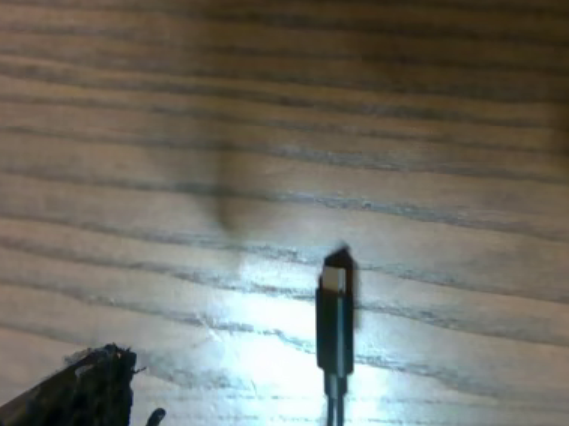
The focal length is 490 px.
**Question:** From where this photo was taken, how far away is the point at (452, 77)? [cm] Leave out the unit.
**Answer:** 12

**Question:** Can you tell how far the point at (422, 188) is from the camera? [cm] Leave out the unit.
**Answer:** 13

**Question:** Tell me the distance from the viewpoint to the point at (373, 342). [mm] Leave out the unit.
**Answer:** 143

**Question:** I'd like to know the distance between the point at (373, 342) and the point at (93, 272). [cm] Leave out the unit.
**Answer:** 8

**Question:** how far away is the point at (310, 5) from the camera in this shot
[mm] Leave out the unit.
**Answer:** 119

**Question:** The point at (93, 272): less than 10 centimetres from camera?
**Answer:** No

